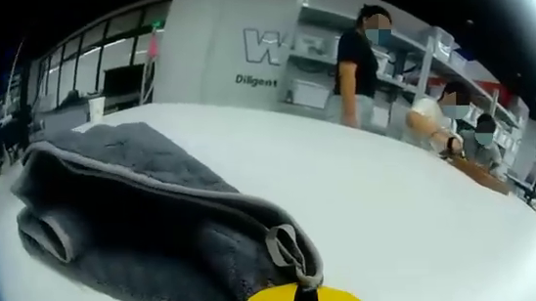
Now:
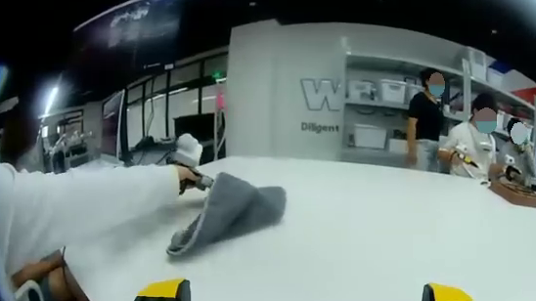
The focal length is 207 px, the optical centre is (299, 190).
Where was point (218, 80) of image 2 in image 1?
[157, 30]
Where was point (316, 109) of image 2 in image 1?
[255, 62]
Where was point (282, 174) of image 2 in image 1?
[200, 119]
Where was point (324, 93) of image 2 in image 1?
[267, 45]
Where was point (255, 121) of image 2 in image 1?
[187, 71]
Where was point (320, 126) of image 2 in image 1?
[256, 80]
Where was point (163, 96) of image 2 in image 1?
[98, 48]
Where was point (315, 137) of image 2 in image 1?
[249, 90]
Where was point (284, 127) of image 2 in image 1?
[217, 78]
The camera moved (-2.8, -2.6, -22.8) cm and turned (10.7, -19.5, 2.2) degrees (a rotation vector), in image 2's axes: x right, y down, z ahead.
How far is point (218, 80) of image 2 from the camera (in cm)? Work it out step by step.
In image 1: (157, 30)
Lens distortion: too large to triangulate
Estimated depth ≈ 315.4 cm
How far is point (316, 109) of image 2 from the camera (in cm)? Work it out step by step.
In image 1: (255, 62)
Lens distortion: too large to triangulate
Estimated depth ≈ 269.9 cm
